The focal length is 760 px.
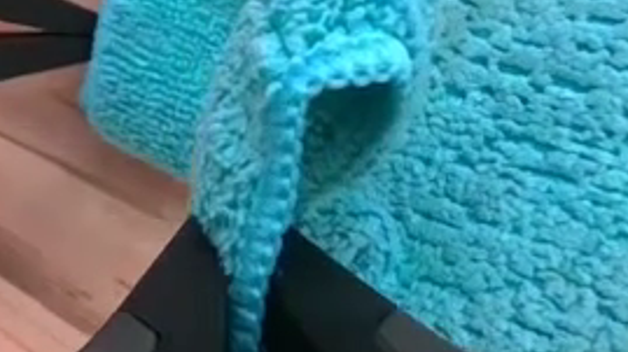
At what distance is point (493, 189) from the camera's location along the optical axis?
148mm

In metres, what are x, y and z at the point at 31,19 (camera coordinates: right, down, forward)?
(-0.074, -0.041, 0.189)

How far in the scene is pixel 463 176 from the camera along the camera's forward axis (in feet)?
0.486

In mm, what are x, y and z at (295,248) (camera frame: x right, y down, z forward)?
(-3, 9, 93)

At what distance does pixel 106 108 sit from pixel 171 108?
1.9 cm

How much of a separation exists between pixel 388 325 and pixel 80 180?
162mm

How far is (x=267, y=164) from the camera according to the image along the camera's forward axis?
3.53 inches

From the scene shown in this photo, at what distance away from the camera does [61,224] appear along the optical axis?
0.728 ft

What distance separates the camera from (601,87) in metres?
0.141

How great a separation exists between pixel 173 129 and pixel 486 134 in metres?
0.073

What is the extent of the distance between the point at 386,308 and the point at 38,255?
0.578ft

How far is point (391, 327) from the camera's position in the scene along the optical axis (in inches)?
2.93

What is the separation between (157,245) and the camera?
206 millimetres

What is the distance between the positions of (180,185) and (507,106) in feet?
0.296

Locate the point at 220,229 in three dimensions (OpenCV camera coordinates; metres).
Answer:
(-0.012, 0.007, 0.094)

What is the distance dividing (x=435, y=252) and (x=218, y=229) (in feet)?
0.218

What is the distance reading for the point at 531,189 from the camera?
0.146 meters

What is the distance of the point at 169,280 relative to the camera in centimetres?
8.2
